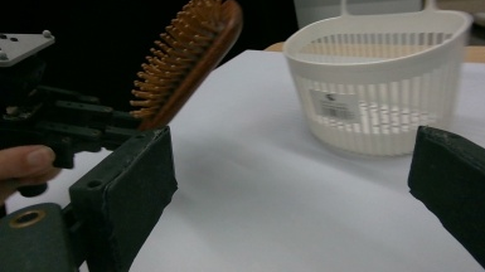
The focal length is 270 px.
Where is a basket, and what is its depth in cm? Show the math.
Location: (378, 83)
Opposite edges: (287, 62), (461, 62)
Size in the image = 461 − 287 = 174 px
Actual size ≈ 14.1 cm
Depth = focal length × actual size ÷ size in the image = 270 × 14.1 ÷ 174 = 21.9 cm
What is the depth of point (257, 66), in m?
0.538
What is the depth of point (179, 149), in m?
0.367
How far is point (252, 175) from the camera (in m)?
0.283
